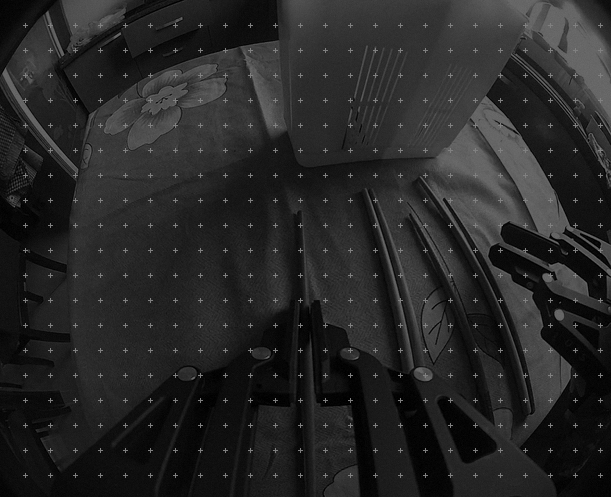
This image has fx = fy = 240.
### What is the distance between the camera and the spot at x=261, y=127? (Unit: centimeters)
17.4 cm

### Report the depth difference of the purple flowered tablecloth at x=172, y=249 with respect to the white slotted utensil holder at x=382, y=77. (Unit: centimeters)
4.8 cm

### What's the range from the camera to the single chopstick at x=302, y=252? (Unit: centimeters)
13.8 cm

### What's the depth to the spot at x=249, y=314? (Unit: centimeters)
12.7 cm

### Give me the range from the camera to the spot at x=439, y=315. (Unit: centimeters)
12.9 cm

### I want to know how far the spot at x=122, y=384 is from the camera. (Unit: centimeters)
10.4 cm

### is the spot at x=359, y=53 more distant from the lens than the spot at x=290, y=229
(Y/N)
N

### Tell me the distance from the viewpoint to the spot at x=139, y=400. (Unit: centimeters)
10.2 cm

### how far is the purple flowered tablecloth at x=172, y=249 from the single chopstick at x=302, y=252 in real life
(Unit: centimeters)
8.5 cm

